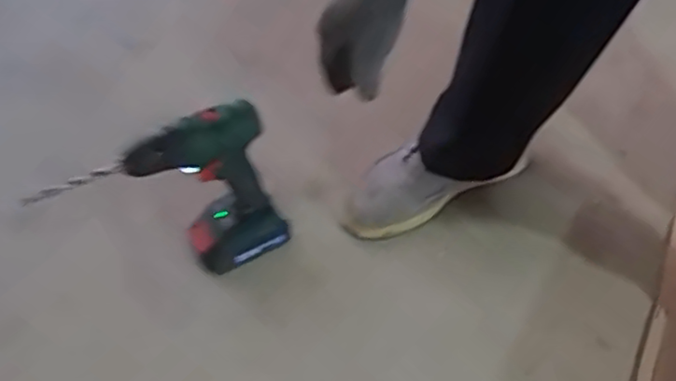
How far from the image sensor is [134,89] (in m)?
1.219

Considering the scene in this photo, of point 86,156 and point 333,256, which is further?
point 86,156

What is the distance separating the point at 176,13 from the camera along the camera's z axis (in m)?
1.272

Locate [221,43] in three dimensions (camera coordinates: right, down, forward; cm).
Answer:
(-23.6, -29.9, 133.5)

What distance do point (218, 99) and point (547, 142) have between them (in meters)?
0.711

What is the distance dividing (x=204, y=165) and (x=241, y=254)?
6.05 inches

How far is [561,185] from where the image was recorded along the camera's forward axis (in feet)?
3.008

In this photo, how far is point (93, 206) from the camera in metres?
0.906

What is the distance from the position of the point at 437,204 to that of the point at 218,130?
308 mm

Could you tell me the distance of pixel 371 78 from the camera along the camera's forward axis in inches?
24.59

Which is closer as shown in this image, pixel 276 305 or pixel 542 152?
pixel 276 305

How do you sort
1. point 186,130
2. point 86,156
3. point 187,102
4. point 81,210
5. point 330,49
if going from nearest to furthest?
point 330,49, point 186,130, point 81,210, point 86,156, point 187,102

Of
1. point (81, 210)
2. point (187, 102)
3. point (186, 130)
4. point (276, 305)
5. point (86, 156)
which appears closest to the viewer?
point (186, 130)

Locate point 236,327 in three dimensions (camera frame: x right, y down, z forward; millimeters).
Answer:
(-119, 161, 775)

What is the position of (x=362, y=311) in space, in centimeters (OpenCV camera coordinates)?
(2.9, 14.2, 77.3)

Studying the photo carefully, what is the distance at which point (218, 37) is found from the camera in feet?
4.344

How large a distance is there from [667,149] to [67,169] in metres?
1.223

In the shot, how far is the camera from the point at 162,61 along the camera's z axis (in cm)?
125.0

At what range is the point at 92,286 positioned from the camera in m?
0.820

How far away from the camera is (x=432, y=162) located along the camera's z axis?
799mm

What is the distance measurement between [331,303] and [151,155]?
0.273 meters

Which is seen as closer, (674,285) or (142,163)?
(142,163)

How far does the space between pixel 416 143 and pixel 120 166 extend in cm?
37.7
